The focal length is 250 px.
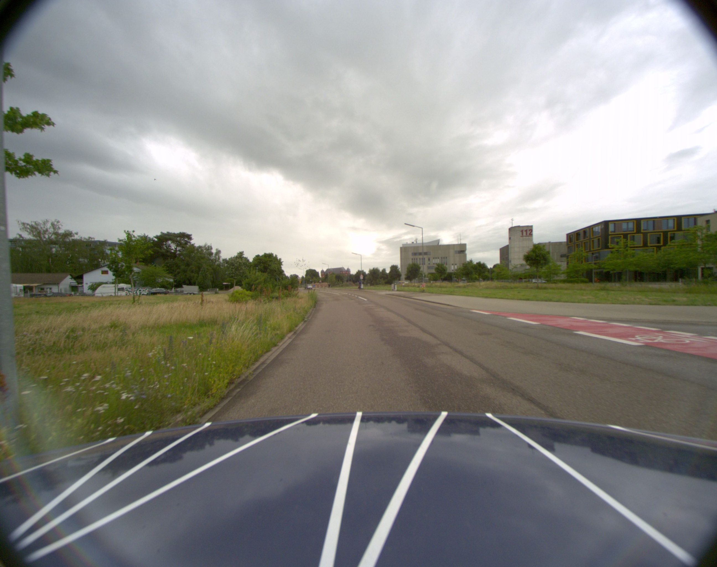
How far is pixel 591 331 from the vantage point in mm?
7533

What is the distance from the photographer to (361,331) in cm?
887

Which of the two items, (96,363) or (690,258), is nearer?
(96,363)

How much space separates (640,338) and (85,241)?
107 meters

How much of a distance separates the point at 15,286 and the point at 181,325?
59.9 meters

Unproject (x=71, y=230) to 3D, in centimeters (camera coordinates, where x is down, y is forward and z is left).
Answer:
(-1509, 6786, 7784)

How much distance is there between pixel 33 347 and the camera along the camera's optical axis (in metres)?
5.08

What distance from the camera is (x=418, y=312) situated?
43.7 ft

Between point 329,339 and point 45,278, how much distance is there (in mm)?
79166

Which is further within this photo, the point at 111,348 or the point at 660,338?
the point at 660,338

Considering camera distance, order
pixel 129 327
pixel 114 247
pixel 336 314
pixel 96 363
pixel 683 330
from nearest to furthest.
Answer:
1. pixel 96 363
2. pixel 683 330
3. pixel 129 327
4. pixel 336 314
5. pixel 114 247

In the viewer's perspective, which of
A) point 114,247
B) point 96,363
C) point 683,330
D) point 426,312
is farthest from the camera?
point 114,247

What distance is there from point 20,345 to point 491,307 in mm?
16782

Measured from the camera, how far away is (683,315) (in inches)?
372

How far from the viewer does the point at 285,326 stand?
8.45 meters

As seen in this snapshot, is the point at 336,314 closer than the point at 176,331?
No

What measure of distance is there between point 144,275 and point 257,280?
45013mm

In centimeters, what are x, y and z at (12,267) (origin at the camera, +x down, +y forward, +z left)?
(-463, 6265, 8635)

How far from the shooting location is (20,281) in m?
50.4

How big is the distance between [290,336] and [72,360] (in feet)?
15.9

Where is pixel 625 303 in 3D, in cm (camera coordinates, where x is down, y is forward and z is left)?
(93, 1416, -1491)

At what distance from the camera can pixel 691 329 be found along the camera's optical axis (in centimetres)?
719

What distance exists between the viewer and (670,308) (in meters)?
11.1
